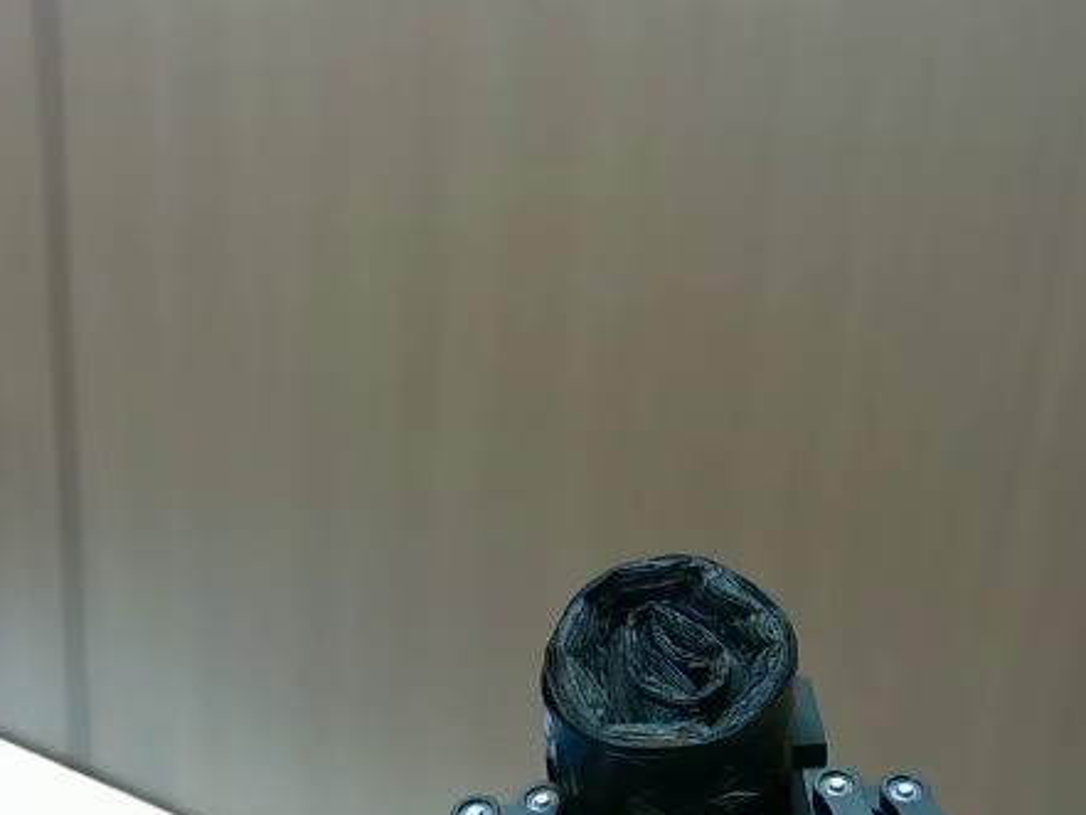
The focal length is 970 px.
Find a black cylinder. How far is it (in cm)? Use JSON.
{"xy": [668, 658], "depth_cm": 14.1}
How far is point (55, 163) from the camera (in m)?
0.543
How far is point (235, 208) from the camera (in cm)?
50.8
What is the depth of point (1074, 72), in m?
0.352
